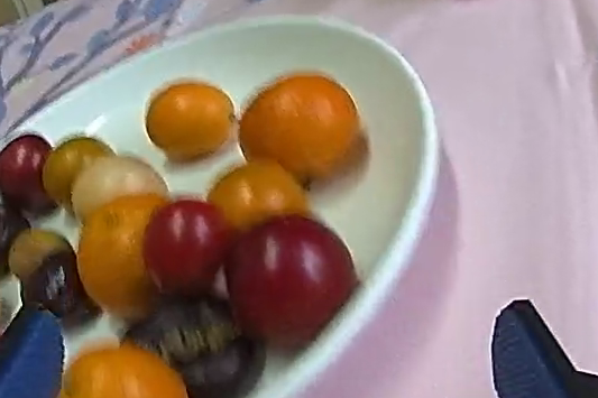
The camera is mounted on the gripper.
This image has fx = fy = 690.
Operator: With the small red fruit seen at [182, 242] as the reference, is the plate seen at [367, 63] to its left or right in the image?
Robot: right
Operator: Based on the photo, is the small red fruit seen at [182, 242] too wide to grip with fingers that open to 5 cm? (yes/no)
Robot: no
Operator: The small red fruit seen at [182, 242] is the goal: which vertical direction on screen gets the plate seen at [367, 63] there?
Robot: down
